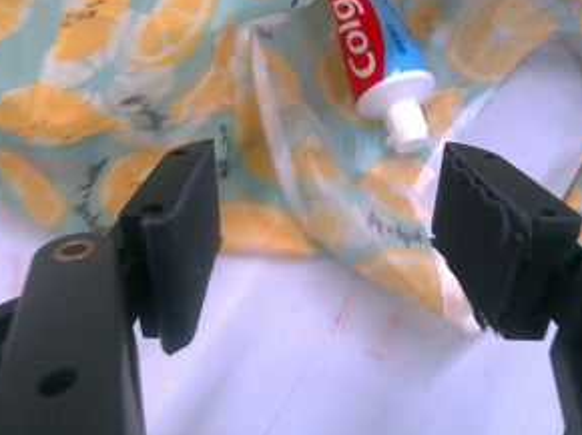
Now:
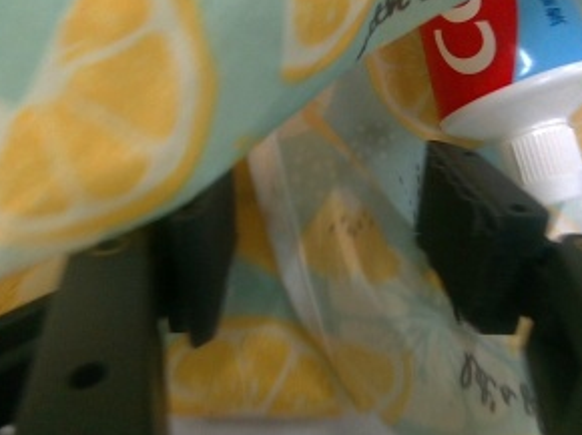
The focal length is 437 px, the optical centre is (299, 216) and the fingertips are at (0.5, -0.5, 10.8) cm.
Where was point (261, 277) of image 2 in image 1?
[266, 182]
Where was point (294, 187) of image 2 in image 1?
[287, 134]
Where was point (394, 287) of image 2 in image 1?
[337, 184]
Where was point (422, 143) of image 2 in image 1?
[350, 124]
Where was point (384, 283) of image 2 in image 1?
[333, 182]
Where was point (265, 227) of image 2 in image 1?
[270, 155]
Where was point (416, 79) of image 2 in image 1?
[346, 87]
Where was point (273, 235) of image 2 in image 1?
[275, 159]
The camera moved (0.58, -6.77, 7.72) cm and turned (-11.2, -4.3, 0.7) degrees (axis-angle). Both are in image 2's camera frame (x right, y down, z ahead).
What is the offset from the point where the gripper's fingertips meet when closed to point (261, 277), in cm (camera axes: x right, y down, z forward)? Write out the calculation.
Same point in image 1: (266, 182)
Lens distortion: small
Corrected for the turn = (266, 182) rotated by (11.2, 4.3, -0.7) degrees = (297, 94)
Parallax in y = 94 - 277 = -183 px
Pixels from centre = 94 - 216 = -122 px
Depth = (focal length · move down - pixels from centre · move ahead) / parallax = (437 · (-6.77) - (-122) · 7.72) / (-183) = (-2958.49 - (-941.84)) / (-183) = -2016.65 / (-183) = 11.0 cm
Right of the camera = (x - centre x) · depth / focal length = (261 - 299) · 11.0 / 437 = -1.0 cm
Down from the camera = (y - centre y) · depth / focal length = (277 - 216) · 11.0 / 437 = 1.5 cm
From the fingertips = (right, down, depth) - fingertips = (-1.0, 1.5, 11.0) - (0.5, -0.5, 10.8) = (-1.5, 2.0, 0.2) cm
Between the fingers? no
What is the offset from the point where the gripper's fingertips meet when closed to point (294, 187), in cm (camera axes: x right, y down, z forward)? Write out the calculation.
Same point in image 1: (287, 134)
Lens distortion: small
Corrected for the turn = (287, 134) rotated by (11.2, 4.3, -0.7) degrees = (319, 41)
Parallax in y = 41 - 187 = -146 px
Pixels from centre = 41 - 216 = -175 px
Depth = (focal length · move down - pixels from centre · move ahead) / parallax = (437 · (-6.77) - (-175) · 7.72) / (-146) = (-2958.49 - (-1351)) / (-146) = -1607.49 / (-146) = 11.0 cm
Right of the camera = (x - centre x) · depth / focal length = (294 - 299) · 11.0 / 437 = -0.1 cm
Down from the camera = (y - centre y) · depth / focal length = (187 - 216) · 11.0 / 437 = -0.7 cm
From the fingertips = (right, down, depth) - fingertips = (-0.1, -0.7, 11.0) - (0.5, -0.5, 10.8) = (-0.6, -0.2, 0.2) cm
Between the fingers? yes
